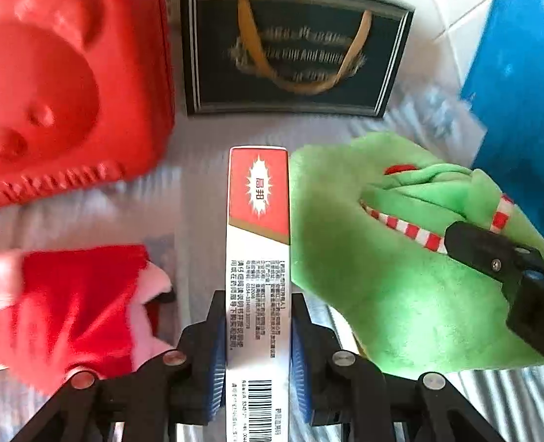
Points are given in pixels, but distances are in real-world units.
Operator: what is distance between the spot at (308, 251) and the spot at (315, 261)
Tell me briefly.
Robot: Straight line: 7 mm.
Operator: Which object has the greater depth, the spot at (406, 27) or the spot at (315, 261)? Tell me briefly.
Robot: The farther one is the spot at (406, 27).
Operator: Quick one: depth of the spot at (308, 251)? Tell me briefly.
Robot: That's 167 mm.
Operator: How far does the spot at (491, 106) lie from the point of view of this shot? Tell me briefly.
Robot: Its depth is about 221 mm.
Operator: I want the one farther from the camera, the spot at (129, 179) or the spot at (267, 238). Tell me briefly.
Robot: The spot at (129, 179) is the farther one.
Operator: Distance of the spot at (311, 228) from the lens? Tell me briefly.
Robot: Approximately 170 mm.
